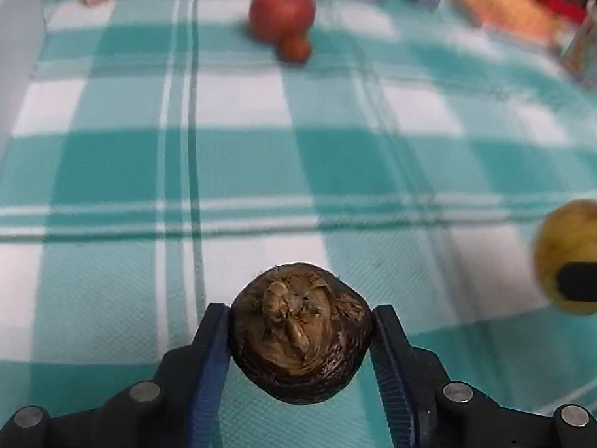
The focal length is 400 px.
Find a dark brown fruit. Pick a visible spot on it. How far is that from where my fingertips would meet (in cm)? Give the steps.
Where the fingertips would meet: pixel (297, 316), depth ≈ 13.1 cm
Dark brown fruit: pixel (301, 331), depth ≈ 10.0 cm
Forward = object depth - fingertip depth = 10.0 - 13.1 = -3.1 cm
Right of the fingertips ≈ 0.1 cm
Down from the fingertips ≈ -0.4 cm
Total distance = √(forward² + right² + down²) = √((-3.1)² + 0.1² + (-0.4)²) = 3.1 cm
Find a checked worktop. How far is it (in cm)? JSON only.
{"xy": [238, 145], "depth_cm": 29.4}
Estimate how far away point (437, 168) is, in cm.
32.2
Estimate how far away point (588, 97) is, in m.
0.515
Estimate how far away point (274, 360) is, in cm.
9.9
